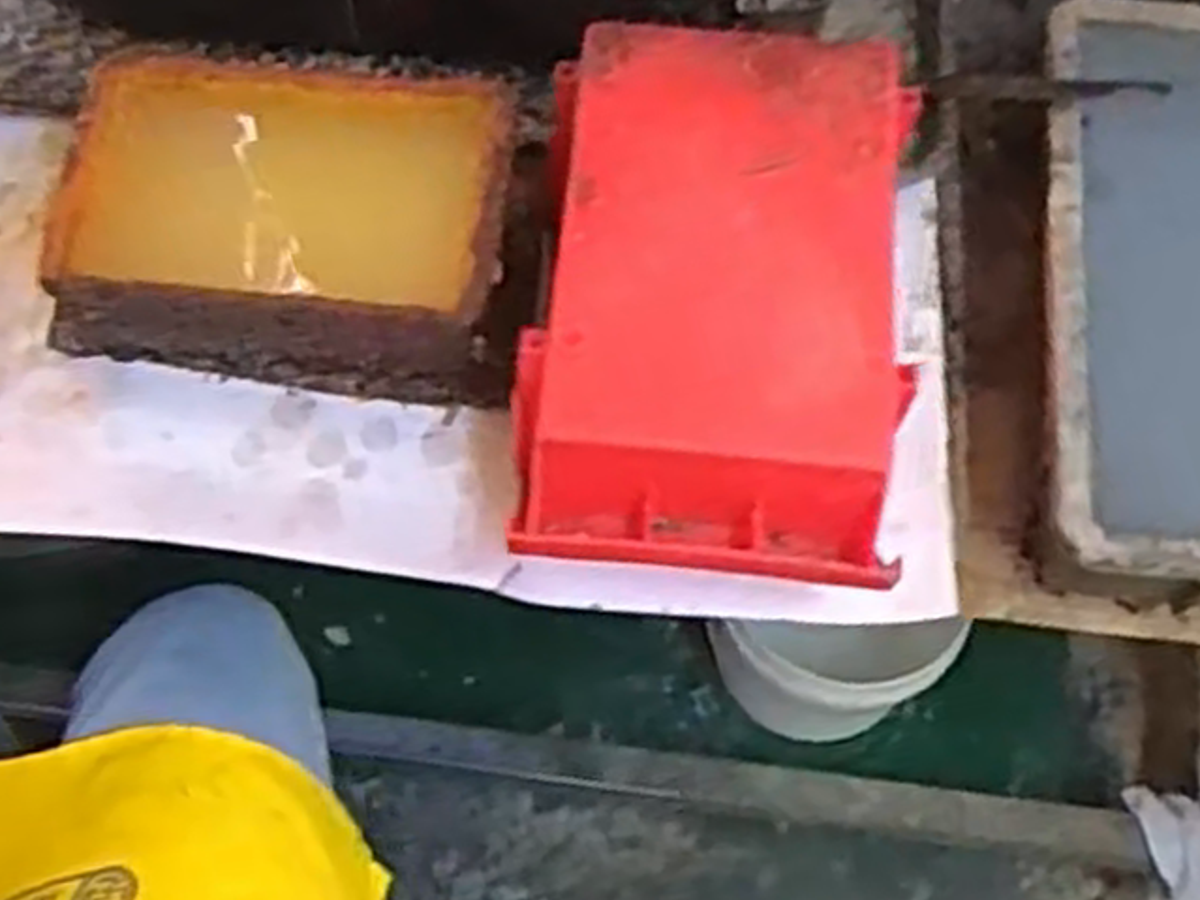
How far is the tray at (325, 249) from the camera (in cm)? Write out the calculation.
Endpoints: (52, 195), (545, 249)
True size ≈ 23.6 cm
Apparent size = sqrt((545 - 52)^2 + (249 - 195)^2) = 496 px
Focal length ≈ 1450 px
Depth = focal length * true size / apparent size = 1450 * 23.6 / 496 = 69.0 cm
